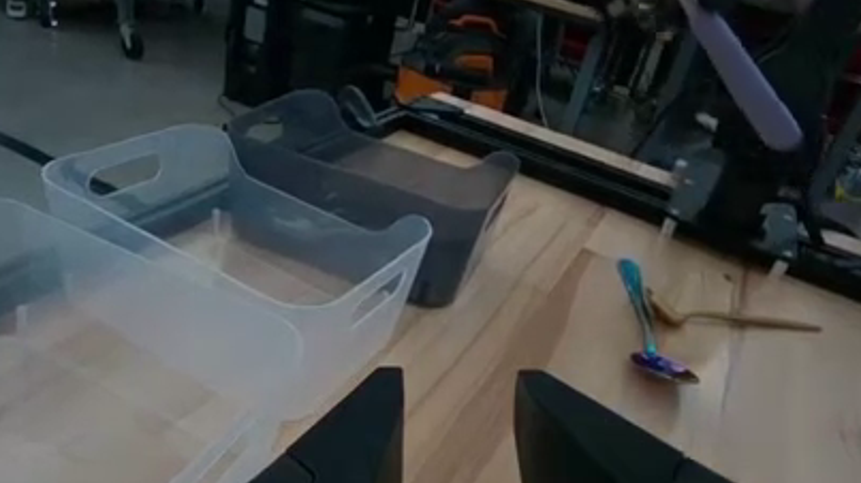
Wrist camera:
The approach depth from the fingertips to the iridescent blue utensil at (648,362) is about 32.2 cm.
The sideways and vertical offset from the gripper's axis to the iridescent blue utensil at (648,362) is 15.2 cm right and 15.0 cm down.
